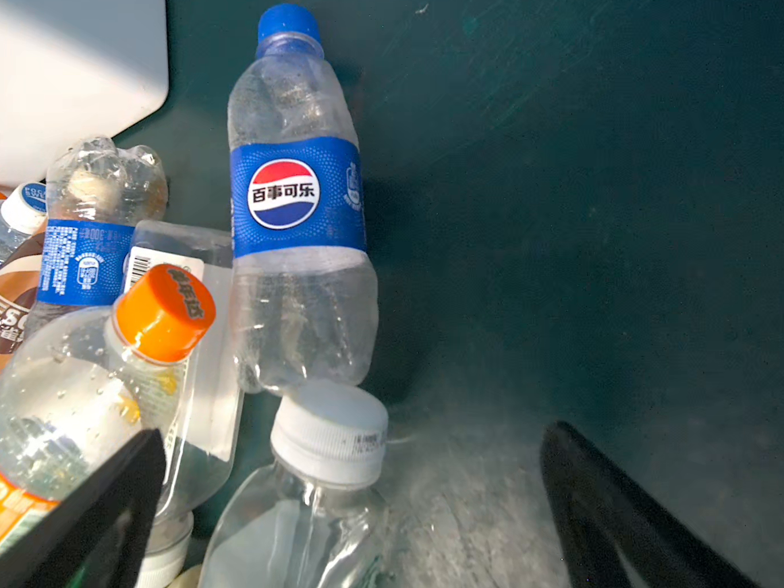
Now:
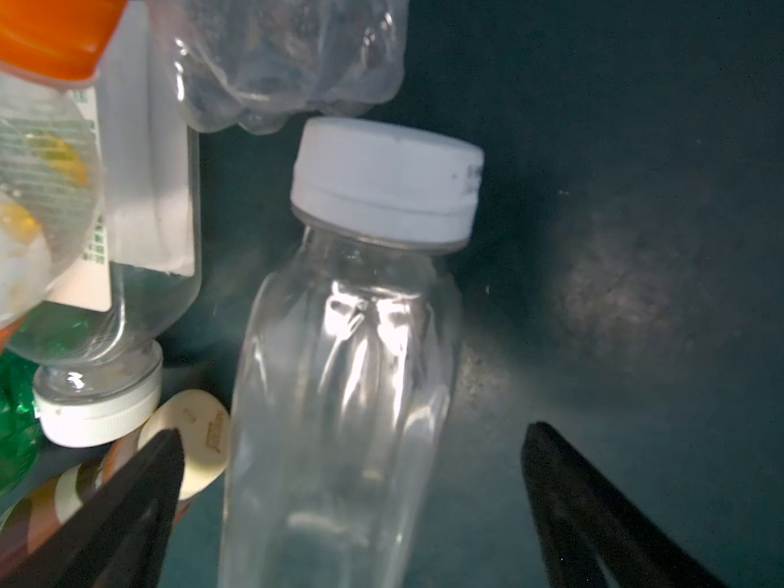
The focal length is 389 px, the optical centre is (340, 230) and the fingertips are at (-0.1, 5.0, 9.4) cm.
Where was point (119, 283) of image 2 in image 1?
[178, 457]
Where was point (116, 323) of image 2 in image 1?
[169, 490]
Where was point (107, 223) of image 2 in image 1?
[180, 418]
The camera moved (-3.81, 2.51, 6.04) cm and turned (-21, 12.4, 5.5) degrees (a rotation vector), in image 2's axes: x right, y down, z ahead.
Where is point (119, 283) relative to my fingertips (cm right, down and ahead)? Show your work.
Match in image 1: (178, 457)
Lens distortion: small, but non-square pixels can throw off triangulation
Estimated depth ≈ 11.2 cm
Right of the camera = (x − centre x) × depth ÷ focal length = (119 − 340) × 11.2 ÷ 389 = -6.4 cm
Down from the camera = (y − centre y) × depth ÷ focal length = (283 − 230) × 11.2 ÷ 389 = 1.5 cm
From the fingertips = (right, down, depth) − fingertips = (-6.4, 1.5, 11.2) − (-0.1, 5.0, 9.4) = (-6.3, -3.5, 1.8) cm
Between the fingers? no
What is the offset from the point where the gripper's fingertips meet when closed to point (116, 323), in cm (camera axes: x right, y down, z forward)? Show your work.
Match in image 1: (169, 490)
Lens distortion: small, but non-square pixels can throw off triangulation
Estimated depth ≈ 11.5 cm
Right of the camera ≈ -6.6 cm
Down from the camera ≈ 2.6 cm
From the fingertips = (right, down, depth) − fingertips = (-6.6, 2.6, 11.5) − (-0.1, 5.0, 9.4) = (-6.5, -2.4, 2.1) cm
Between the fingers? no
